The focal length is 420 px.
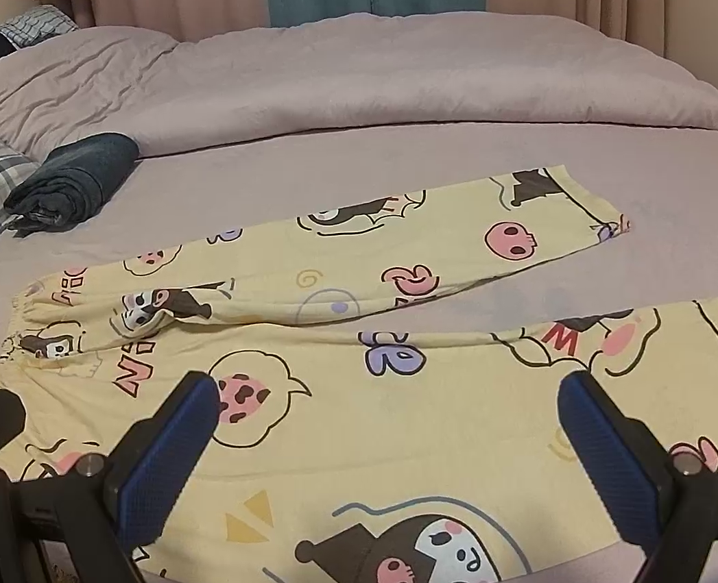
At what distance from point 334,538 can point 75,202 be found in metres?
0.606

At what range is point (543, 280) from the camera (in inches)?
13.32

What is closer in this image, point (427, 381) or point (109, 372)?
point (427, 381)

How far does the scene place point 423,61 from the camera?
0.693m

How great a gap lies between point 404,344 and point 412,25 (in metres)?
1.026

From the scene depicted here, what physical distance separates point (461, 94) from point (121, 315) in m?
0.570

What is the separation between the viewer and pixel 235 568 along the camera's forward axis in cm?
19.4

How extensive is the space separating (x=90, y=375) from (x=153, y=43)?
4.056 ft

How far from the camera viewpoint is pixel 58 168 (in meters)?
0.534

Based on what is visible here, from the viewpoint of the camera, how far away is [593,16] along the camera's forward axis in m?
1.035

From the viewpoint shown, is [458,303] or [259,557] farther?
[458,303]

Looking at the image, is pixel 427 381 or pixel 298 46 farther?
pixel 298 46

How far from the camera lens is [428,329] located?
318 millimetres

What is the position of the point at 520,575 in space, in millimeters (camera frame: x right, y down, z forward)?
(80, 152, 173)

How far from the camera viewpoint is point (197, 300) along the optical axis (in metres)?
0.326

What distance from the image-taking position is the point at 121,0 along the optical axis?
3.755 feet

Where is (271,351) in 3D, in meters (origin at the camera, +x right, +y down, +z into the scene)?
(-0.067, 0.046, 0.315)
